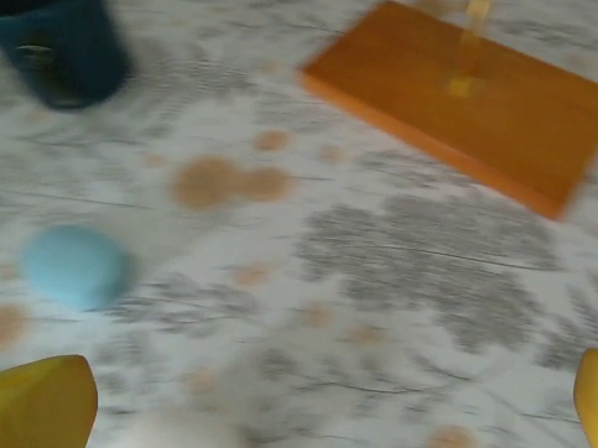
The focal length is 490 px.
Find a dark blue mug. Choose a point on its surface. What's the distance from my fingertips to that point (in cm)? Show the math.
Where the fingertips would meet: at (335, 378), depth: about 9.3 cm
Dark blue mug: at (82, 61), depth: about 33.6 cm
Ahead = object depth - fingertip depth = 33.6 - 9.3 = 24.3 cm
Right of the fingertips: about -17.4 cm
Down from the fingertips: about -12.8 cm
Total distance = sqrt(ahead^2 + right^2 + down^2) = sqrt(24.3^2 + (-17.4)^2 + (-12.8)^2) = 32.5 cm
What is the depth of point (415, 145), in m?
0.338
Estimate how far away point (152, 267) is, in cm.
28.8
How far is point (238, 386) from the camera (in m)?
0.247
